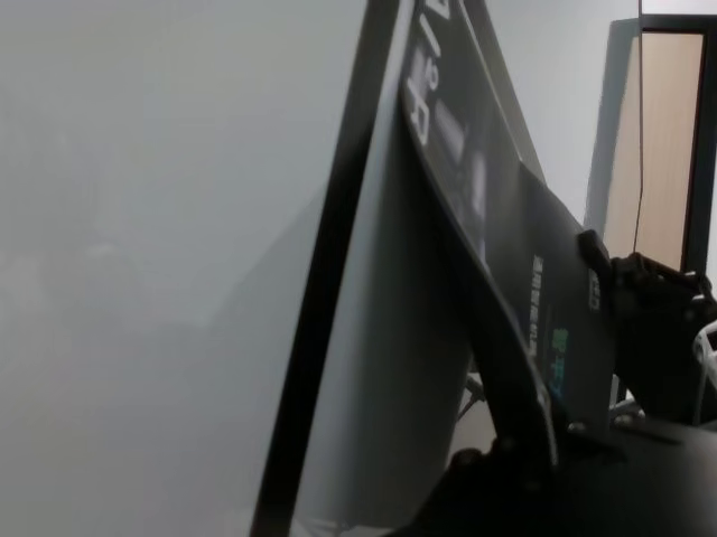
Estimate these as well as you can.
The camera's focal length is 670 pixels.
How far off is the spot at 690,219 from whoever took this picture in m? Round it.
1.7

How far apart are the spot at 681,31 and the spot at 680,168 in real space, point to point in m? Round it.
0.4

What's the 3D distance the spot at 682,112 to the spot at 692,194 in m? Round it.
0.2

